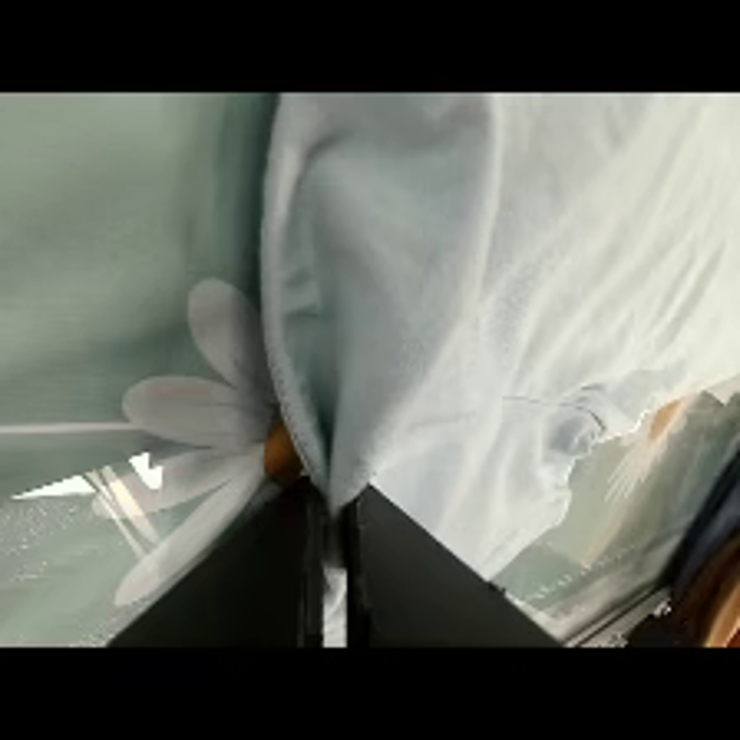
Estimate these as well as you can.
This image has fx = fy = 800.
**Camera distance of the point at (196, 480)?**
6.5 inches

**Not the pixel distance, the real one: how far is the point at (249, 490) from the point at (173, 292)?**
2.3 inches

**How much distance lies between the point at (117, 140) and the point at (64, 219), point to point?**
0.6 inches

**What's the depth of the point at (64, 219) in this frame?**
4.6 inches

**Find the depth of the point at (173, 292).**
5.4 inches

